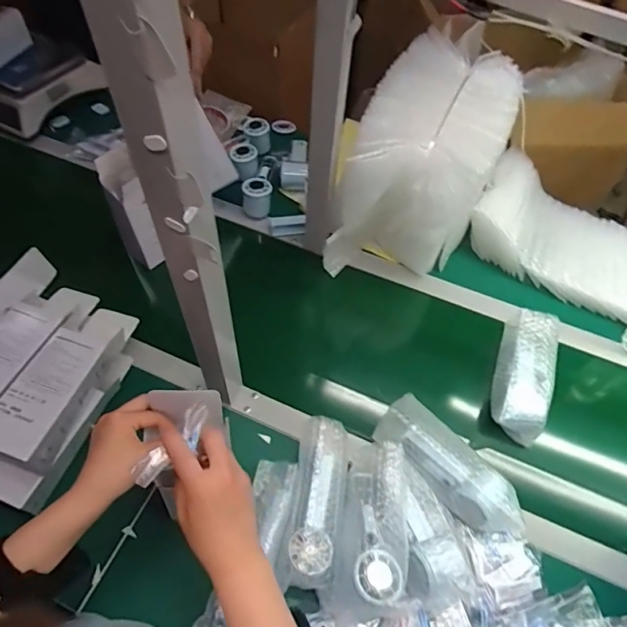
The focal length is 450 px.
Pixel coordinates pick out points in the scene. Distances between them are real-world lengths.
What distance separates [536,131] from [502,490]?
113.1 cm

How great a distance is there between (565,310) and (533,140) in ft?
2.41

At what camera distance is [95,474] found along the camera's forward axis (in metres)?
0.41

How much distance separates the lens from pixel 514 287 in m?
0.89

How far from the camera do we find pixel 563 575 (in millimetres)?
576

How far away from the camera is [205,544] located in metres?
0.38

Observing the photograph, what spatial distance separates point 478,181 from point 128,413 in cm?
55.1

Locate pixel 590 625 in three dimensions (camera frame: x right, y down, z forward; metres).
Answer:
(0.332, 0.374, 0.541)

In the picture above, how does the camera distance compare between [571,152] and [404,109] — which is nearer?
[404,109]

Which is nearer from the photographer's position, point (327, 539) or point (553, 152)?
point (327, 539)

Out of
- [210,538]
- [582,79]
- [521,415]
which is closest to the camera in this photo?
[210,538]

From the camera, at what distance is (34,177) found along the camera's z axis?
1.07 metres

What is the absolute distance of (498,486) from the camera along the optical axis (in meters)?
0.59

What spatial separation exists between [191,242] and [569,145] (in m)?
1.38

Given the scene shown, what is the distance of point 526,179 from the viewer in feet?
2.85

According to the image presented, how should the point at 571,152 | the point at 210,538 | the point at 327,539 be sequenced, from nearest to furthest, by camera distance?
1. the point at 210,538
2. the point at 327,539
3. the point at 571,152

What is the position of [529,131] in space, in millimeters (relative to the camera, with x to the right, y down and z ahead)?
(628, -529, 1311)

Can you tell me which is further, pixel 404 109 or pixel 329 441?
pixel 404 109

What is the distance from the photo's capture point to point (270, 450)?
2.158ft

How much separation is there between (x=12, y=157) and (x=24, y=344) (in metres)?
0.68

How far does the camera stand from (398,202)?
68.5 centimetres

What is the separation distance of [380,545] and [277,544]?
12.0cm

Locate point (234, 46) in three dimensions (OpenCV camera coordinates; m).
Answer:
(-0.176, -0.596, 1.004)
